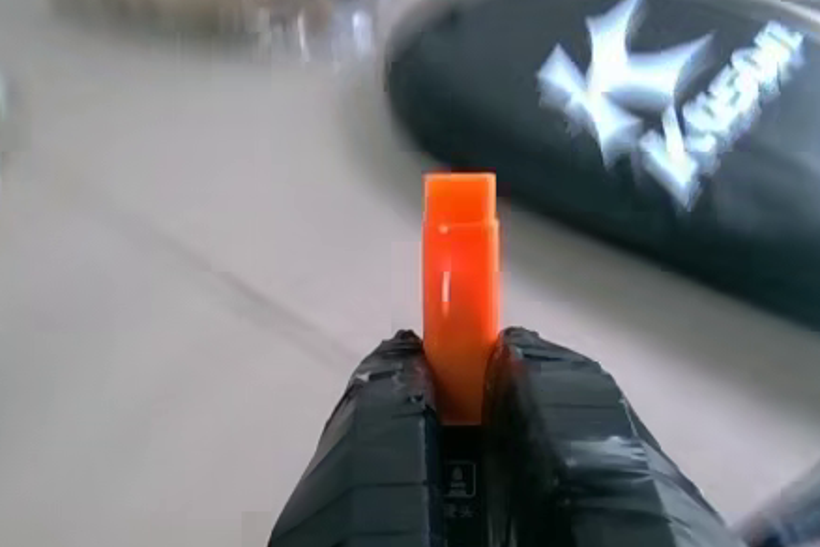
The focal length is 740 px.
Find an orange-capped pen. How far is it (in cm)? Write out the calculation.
Position in the image: (459, 244)
Opposite edges: (460, 175), (460, 424)
Size in the image = 424 − 175 = 249 px
Actual size ≈ 3.1 cm
Distance = focal length × actual size ÷ size in the image = 740 × 3.1 ÷ 249 = 9.2 cm
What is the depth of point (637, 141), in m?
0.340
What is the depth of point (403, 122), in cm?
38.3
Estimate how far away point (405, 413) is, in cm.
7.3
